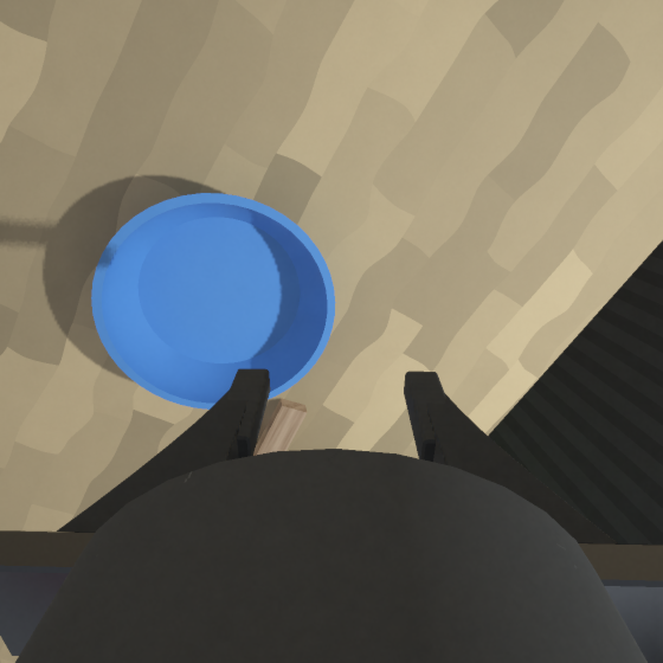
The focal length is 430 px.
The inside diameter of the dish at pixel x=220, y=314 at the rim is 95 millimetres.
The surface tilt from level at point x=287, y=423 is 0°.
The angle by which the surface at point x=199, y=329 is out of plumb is 90°.
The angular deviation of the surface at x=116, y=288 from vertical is 25°.
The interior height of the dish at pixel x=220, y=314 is 21 millimetres.
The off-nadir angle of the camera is 29°.
